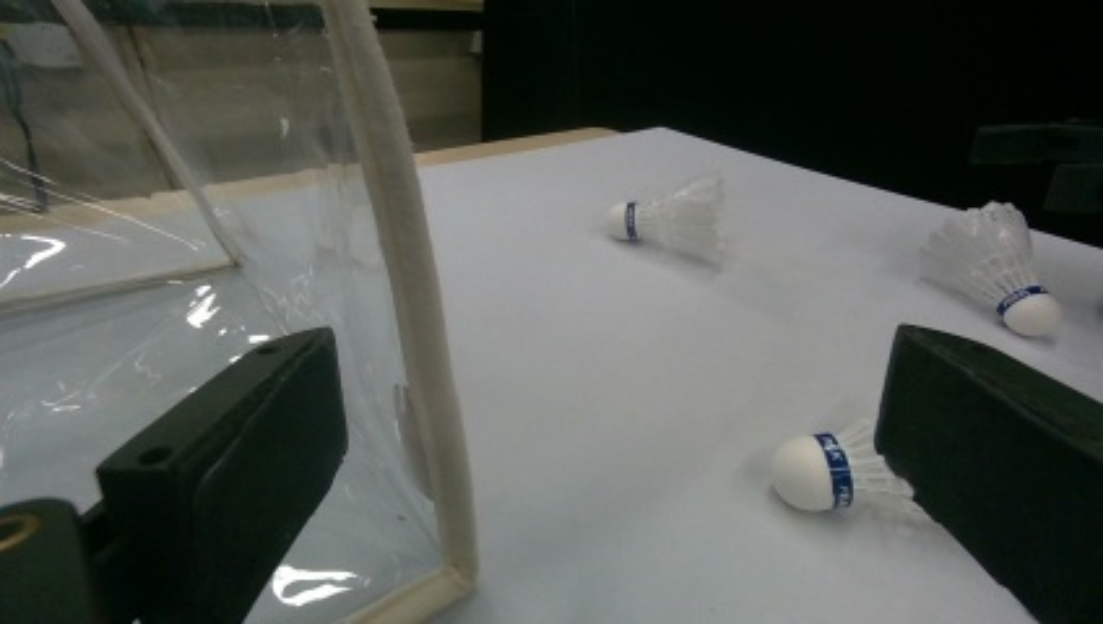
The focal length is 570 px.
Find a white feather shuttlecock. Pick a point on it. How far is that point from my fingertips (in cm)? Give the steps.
Where the fingertips would meet: at (600, 349), depth: about 11.4 cm
White feather shuttlecock: at (828, 469), depth: about 18.8 cm
Ahead = object depth - fingertip depth = 18.8 - 11.4 = 7.4 cm
Right of the fingertips: about 8.3 cm
Down from the fingertips: about 4.5 cm
Distance = sqrt(ahead^2 + right^2 + down^2) = sqrt(7.4^2 + 8.3^2 + 4.5^2) = 12.0 cm
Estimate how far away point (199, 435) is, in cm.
6.0
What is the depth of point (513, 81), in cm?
145.4
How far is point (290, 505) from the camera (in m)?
0.07
